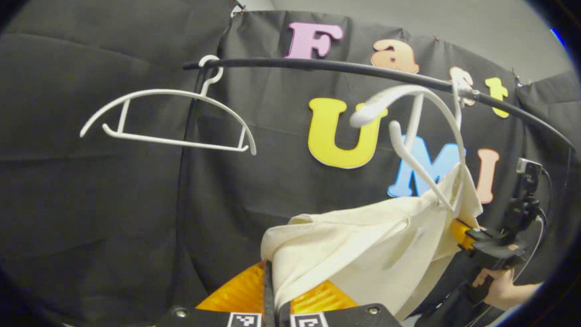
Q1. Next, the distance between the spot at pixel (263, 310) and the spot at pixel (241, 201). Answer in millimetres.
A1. 802 mm

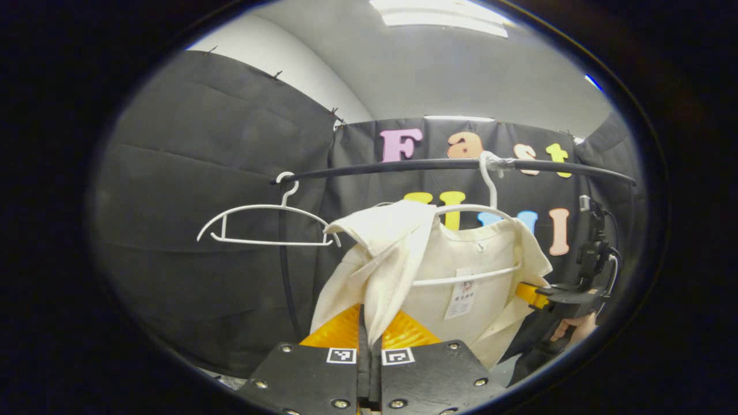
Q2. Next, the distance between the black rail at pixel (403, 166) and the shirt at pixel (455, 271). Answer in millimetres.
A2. 209 mm

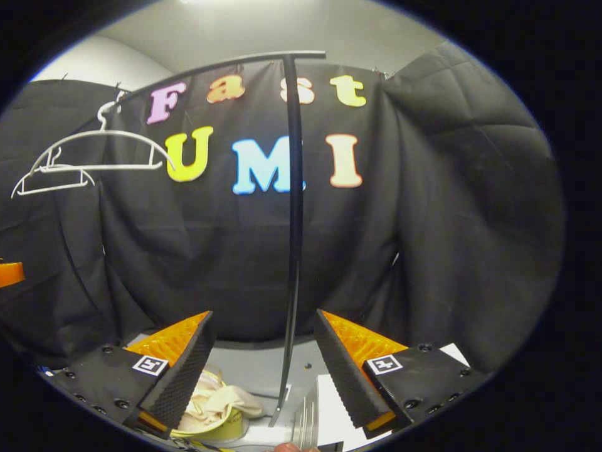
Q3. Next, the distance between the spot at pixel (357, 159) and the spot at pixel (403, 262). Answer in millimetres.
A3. 644 mm

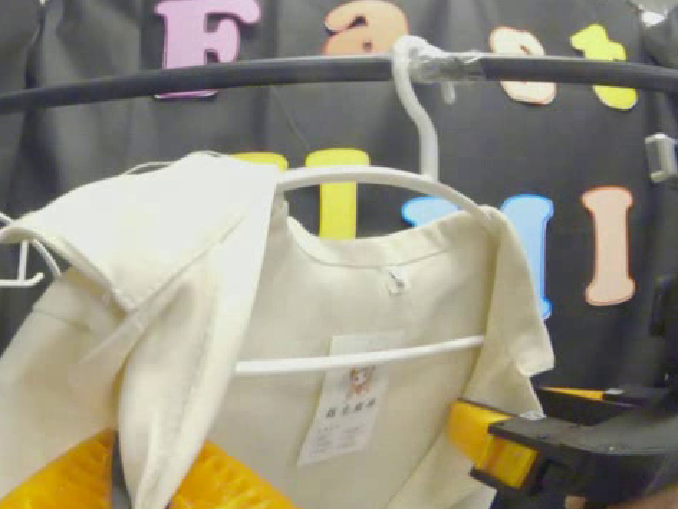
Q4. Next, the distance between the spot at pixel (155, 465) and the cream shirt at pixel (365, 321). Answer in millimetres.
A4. 168 mm

